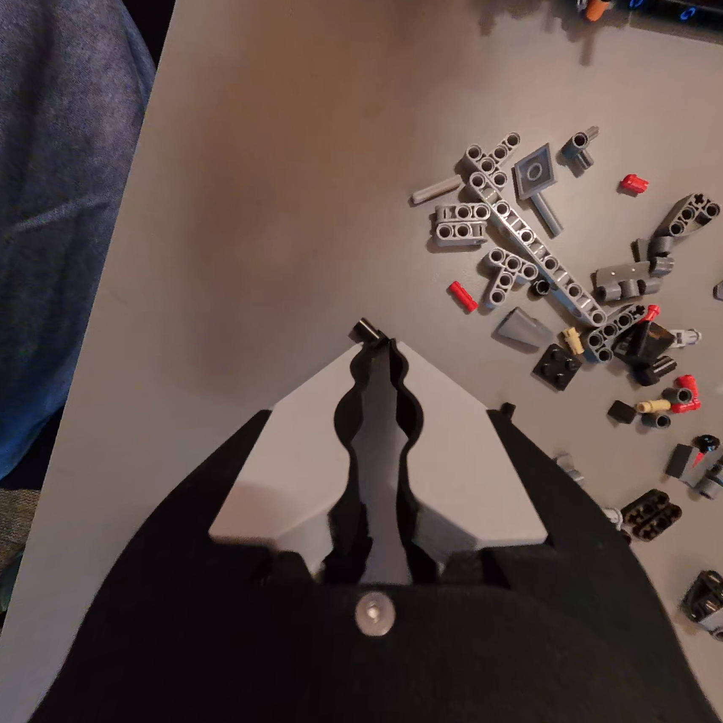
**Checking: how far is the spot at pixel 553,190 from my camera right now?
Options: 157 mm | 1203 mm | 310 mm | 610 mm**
157 mm

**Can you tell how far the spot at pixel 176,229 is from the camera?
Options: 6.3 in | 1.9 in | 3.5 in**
6.3 in

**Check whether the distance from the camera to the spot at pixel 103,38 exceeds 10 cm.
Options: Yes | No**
Yes

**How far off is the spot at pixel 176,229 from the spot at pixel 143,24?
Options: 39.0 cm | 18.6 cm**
18.6 cm

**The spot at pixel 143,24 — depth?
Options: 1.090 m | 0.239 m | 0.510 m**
0.239 m

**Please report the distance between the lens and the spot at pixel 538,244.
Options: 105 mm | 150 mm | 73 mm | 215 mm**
150 mm

